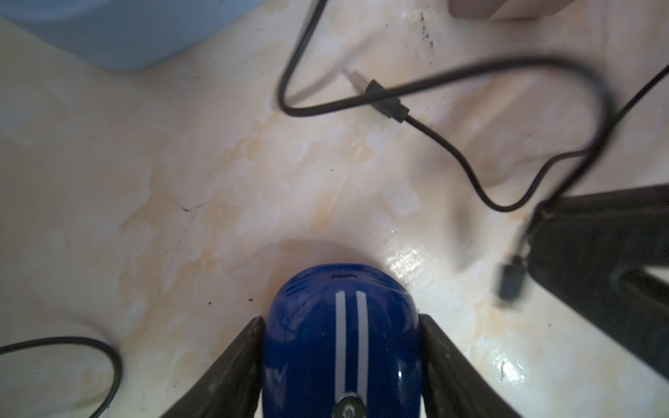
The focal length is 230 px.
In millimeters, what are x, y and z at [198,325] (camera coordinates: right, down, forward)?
(-57, 48, 97)

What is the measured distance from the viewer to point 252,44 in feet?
0.30

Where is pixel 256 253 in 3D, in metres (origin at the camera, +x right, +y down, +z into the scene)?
(-0.033, 0.020, 0.097)

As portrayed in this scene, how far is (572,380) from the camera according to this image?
0.390ft

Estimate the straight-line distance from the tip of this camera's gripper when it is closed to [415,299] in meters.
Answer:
0.04

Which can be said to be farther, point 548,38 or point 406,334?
point 548,38

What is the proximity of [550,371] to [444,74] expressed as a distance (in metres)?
0.15

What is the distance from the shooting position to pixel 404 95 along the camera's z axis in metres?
0.10

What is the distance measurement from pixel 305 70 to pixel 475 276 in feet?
0.37

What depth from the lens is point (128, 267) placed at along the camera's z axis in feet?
0.30

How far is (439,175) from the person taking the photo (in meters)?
0.10

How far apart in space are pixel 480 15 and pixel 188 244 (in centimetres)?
14.6

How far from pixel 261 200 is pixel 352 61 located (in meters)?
0.07

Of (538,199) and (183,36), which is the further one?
(538,199)

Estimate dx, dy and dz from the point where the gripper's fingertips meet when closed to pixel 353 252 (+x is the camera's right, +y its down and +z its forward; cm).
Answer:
(0.8, -3.0, 0.7)

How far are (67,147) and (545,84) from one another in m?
0.20

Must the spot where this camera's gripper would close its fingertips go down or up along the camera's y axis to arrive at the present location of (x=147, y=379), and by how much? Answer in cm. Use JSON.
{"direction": "down", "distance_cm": 1.8}

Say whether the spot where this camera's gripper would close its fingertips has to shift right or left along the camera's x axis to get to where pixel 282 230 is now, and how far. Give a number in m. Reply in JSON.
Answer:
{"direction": "left", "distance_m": 0.022}

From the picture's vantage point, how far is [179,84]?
0.295 feet

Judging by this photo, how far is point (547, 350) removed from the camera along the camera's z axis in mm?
116

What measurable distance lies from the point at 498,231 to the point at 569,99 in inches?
2.60

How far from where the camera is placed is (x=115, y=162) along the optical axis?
8.9 cm

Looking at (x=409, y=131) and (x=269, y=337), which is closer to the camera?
(x=269, y=337)

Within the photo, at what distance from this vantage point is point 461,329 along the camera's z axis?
110 mm

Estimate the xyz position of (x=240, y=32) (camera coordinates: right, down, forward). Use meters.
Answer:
(-0.037, -0.062, 0.091)
